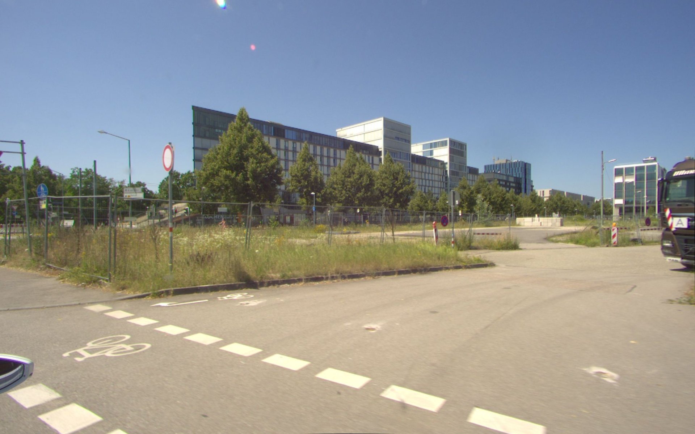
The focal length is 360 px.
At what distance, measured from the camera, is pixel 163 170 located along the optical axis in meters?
8.24

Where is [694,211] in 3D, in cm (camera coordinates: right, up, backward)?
(1010, 33, -1036)

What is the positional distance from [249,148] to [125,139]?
12.6 m

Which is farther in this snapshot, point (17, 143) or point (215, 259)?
point (17, 143)

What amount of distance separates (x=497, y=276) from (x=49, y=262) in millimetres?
12522

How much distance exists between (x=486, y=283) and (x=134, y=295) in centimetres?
830

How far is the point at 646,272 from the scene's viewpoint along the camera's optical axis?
11.2 m

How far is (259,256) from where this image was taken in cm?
966

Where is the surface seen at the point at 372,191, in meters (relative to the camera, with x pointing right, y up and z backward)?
(3.82, 4.88, -56.00)

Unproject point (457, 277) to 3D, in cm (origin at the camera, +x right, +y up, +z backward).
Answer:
(324, -152, -1052)

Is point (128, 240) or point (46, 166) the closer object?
point (128, 240)

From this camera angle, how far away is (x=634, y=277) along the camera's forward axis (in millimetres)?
10076

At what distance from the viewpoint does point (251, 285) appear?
8581mm

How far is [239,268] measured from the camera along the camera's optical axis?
8.80 m

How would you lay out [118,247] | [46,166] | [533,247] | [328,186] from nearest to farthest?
1. [118,247]
2. [533,247]
3. [328,186]
4. [46,166]

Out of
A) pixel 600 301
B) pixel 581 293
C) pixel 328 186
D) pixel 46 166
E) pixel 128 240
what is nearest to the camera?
pixel 600 301

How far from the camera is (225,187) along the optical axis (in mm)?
43294

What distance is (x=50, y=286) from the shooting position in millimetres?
7749

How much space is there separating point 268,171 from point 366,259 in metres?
34.0

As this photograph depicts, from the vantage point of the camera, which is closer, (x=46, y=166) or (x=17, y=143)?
(x=17, y=143)

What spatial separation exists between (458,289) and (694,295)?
165 inches

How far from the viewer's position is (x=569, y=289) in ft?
27.6

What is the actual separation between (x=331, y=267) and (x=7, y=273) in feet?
27.2
